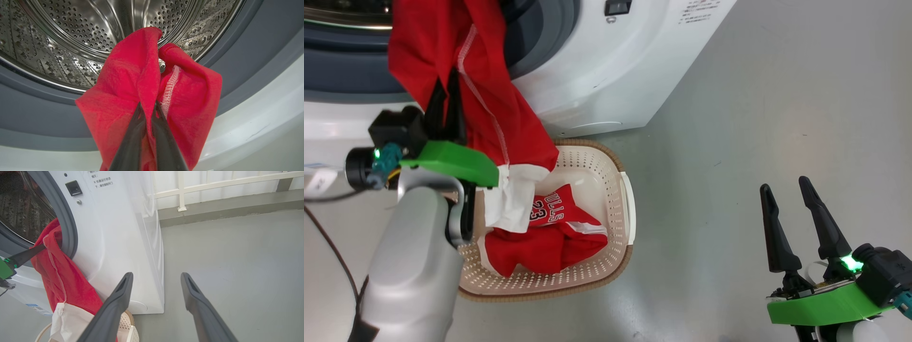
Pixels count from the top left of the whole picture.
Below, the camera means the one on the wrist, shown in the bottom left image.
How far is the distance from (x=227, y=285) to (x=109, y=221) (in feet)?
1.671

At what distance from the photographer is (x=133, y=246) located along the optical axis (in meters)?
0.243

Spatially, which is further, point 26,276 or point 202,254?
point 202,254

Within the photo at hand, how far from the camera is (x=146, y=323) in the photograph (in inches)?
17.25

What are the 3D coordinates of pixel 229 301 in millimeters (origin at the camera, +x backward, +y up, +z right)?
(-438, -167, 289)

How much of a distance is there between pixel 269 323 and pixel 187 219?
0.778 m

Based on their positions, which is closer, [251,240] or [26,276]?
[26,276]

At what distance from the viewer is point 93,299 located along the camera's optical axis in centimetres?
33.6

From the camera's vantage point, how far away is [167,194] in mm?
884

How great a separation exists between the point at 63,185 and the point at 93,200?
6.0cm

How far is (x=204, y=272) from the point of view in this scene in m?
0.567

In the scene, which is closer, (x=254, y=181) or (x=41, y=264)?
(x=41, y=264)

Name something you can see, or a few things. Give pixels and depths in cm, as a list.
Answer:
- white railing (217,185): 83.5 cm

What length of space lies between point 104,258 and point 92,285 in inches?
4.74

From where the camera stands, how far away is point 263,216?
2.787 ft

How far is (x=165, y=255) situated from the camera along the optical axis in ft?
2.396

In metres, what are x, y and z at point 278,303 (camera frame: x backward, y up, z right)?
(-0.390, -0.164, 0.437)

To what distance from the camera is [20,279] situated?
36.0cm
